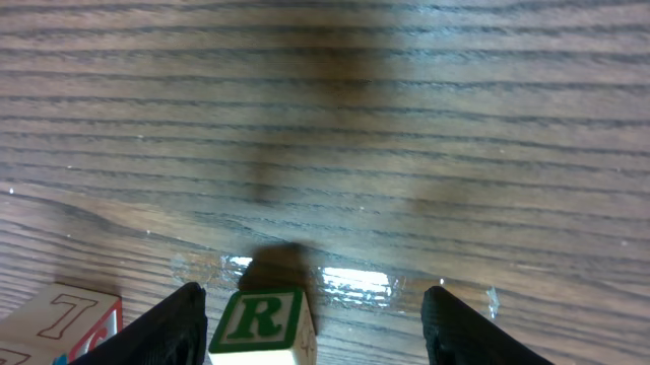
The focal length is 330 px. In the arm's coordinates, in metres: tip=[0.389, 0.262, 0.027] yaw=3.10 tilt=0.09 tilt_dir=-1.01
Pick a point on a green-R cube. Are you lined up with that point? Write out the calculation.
Green-R cube: at (265, 335)
Spot straight below the gripper: (326, 244)
Error right in the picture ~ -0.018 m
Error up in the picture ~ -0.016 m
Picture right, in the arm's axes = (cos(yaw), sin(yaw)) = (cos(3.10), sin(3.10)) = (-0.999, 0.042)
Picture up, in the arm's axes = (-sin(yaw), cos(yaw)) = (-0.042, -0.999)
Move = error right * picture right + error up * picture up = -0.018 * (-0.999, 0.042) + (-0.016) * (-0.042, -0.999) = (0.019, 0.015) m
Target = tip + move = (0.389, 0.262) + (0.019, 0.015) = (0.408, 0.277) m
Distance to move = sqrt(0.019**2 + 0.015**2) = 0.024 m
Lined up (within 0.02 m)? 0.024 >= 0.02, so no
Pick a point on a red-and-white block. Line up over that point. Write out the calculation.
Red-and-white block: at (68, 319)
Spot straight below the gripper: (326, 244)
Error right in the picture ~ -0.099 m
Error up in the picture ~ -0.028 m
Picture right, in the arm's axes = (cos(yaw), sin(yaw)) = (cos(3.10), sin(3.10)) = (-0.999, 0.042)
Picture up, in the arm's axes = (-sin(yaw), cos(yaw)) = (-0.042, -0.999)
Move = error right * picture right + error up * picture up = -0.099 * (-0.999, 0.042) + (-0.028) * (-0.042, -0.999) = (0.100, 0.024) m
Target = tip + move = (0.389, 0.262) + (0.100, 0.024) = (0.489, 0.286) m
Distance to move = sqrt(0.100**2 + 0.024**2) = 0.103 m
Lined up to begin with (within 0.02 m)? 0.103 >= 0.02, so no
